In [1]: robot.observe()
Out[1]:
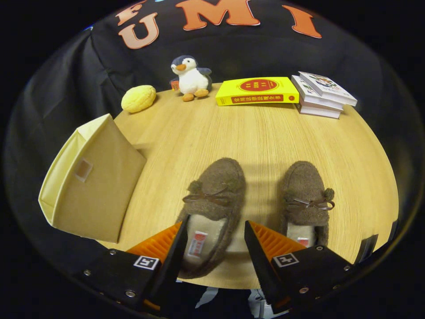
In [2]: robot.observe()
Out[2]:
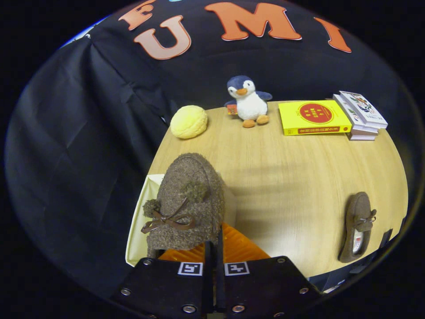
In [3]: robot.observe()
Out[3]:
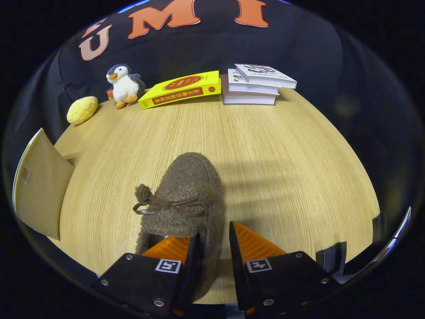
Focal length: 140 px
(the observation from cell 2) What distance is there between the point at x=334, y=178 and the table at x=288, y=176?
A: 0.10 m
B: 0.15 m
B
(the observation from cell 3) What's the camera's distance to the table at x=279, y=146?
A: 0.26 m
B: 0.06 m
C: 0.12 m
A
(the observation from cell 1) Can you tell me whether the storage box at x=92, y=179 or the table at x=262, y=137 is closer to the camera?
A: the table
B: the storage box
B
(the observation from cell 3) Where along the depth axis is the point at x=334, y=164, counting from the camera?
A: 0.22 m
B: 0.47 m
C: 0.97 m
A
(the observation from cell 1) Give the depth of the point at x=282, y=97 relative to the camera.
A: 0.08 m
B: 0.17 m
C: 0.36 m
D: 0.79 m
C
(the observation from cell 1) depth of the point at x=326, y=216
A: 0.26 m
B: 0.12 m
B
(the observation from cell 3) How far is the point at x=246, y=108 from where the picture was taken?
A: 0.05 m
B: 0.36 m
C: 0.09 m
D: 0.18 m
B
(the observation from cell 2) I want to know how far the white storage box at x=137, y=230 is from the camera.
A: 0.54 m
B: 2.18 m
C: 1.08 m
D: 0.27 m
D
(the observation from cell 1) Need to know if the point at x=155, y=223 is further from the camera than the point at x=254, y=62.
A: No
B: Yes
A
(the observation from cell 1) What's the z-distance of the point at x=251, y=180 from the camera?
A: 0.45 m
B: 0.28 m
B
